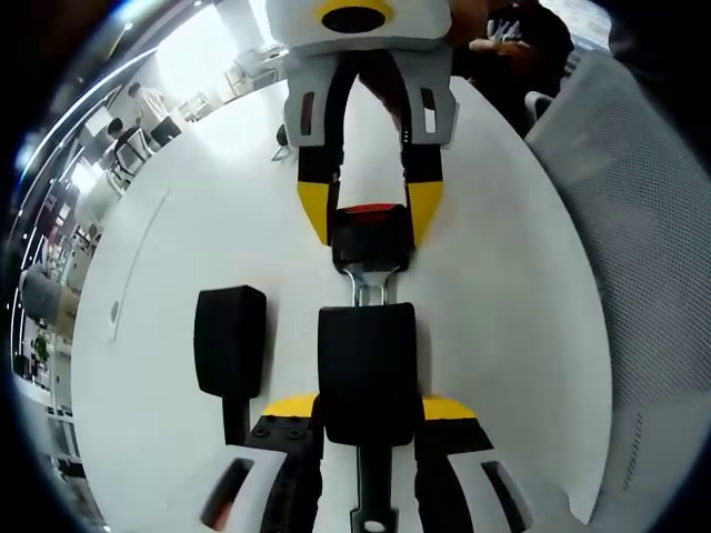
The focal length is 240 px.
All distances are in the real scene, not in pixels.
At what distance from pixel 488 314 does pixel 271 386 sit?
0.487ft

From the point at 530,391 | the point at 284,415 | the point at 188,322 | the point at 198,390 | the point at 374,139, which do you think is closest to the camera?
the point at 284,415

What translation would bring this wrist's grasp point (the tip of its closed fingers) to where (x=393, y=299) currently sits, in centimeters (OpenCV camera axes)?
(1.5, -4.7, 3.2)

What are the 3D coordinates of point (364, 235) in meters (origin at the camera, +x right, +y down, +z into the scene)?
(0.000, -0.028, 0.145)

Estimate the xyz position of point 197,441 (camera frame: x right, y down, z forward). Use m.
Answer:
(-0.139, 0.134, 0.124)

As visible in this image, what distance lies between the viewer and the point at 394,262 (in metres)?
0.14

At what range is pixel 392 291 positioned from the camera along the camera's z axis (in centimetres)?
15.0

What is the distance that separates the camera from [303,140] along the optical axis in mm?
122

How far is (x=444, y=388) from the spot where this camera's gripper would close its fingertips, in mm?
44

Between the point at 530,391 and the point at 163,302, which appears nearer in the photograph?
the point at 530,391

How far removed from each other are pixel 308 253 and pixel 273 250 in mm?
32

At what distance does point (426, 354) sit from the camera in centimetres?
13.1

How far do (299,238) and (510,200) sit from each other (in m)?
0.18

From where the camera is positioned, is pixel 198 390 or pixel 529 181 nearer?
pixel 198 390

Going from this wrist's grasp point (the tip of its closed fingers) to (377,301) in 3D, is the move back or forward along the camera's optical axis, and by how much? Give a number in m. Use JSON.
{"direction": "forward", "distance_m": 0.033}

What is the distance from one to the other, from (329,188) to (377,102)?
0.763 ft

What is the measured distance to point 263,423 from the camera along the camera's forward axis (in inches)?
2.77

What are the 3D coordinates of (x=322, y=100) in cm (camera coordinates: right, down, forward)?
(-2.4, -10.6, 10.7)

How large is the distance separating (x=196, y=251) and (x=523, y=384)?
0.31m

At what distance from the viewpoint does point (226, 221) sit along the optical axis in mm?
208

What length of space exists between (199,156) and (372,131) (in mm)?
335

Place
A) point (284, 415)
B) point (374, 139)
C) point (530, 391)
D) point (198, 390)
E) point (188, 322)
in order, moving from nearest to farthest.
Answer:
1. point (284, 415)
2. point (530, 391)
3. point (198, 390)
4. point (188, 322)
5. point (374, 139)

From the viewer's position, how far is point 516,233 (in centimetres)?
15.1

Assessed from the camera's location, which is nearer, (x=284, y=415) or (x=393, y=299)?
(x=284, y=415)

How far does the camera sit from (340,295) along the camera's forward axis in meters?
0.15

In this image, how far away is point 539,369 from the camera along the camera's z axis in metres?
0.11

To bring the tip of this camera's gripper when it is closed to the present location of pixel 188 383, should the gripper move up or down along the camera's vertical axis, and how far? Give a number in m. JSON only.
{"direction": "down", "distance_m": 0.030}
